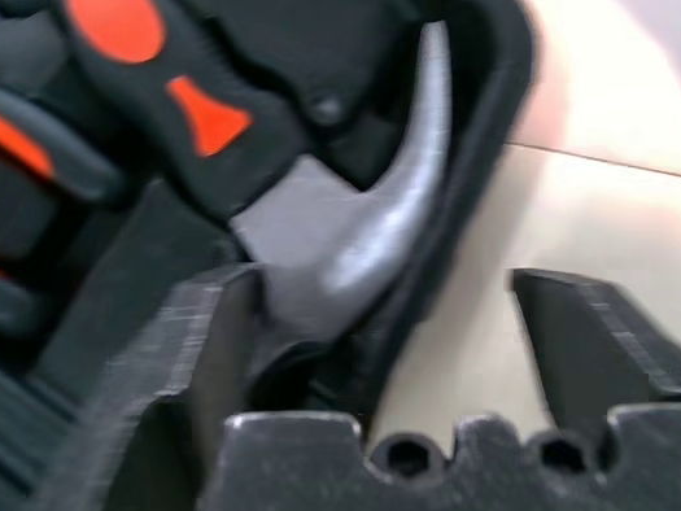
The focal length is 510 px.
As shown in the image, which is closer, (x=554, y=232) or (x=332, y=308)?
(x=332, y=308)

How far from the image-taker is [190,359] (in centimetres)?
6.5

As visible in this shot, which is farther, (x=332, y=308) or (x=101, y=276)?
(x=101, y=276)

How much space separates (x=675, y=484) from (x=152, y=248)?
124mm

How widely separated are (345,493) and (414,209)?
70 mm

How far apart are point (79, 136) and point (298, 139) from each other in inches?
2.24

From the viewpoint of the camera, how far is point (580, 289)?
80 mm

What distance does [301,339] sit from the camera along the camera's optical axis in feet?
0.34

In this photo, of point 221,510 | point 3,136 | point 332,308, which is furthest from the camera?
point 3,136

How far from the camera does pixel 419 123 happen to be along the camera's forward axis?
11.4 cm

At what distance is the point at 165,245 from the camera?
137mm

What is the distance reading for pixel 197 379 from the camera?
0.211 ft

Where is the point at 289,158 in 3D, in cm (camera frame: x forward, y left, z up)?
(12.2, 1.2, 2.3)

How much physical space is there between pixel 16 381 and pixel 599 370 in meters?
0.13

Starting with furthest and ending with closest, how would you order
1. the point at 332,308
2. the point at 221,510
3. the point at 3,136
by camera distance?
the point at 3,136 > the point at 332,308 > the point at 221,510

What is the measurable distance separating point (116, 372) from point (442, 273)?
0.07 metres

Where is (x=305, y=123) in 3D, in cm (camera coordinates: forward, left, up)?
(12.8, 0.9, 3.3)

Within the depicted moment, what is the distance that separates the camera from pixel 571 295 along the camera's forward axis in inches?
3.21

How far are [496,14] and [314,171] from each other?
0.185ft

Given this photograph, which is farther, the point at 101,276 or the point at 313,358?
the point at 101,276

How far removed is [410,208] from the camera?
0.11 meters

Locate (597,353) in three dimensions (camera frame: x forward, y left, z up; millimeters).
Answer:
(73, -38, -14)

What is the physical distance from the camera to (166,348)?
68 millimetres
